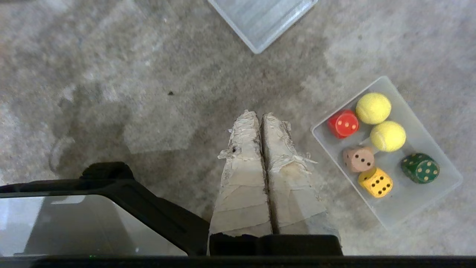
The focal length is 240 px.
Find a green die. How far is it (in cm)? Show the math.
Position in the image: (420, 168)
Opposite edges: (409, 178), (430, 157)
Span in pixels = √((430 - 409)² + (178 - 157)²) = 30 px
Real span ≈ 5.9 cm
Distance from the camera = focal length × real span / span in pixels = 240 × 5.9 / 30 = 47.2 cm
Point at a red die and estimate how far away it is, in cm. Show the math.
Position in the image: (343, 123)
Opposite edges: (332, 131), (356, 116)
Span in pixels = √((356 - 332)² + (131 - 116)²) = 28 px
Real span ≈ 5.5 cm
Distance from the camera = focal length × real span / span in pixels = 240 × 5.5 / 28 = 47.1 cm
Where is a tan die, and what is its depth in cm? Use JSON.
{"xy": [358, 159], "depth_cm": 49.1}
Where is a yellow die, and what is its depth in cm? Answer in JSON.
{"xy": [375, 182], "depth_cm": 49.6}
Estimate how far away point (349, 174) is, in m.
0.54
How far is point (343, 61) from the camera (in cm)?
52.1
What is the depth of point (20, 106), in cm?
58.7
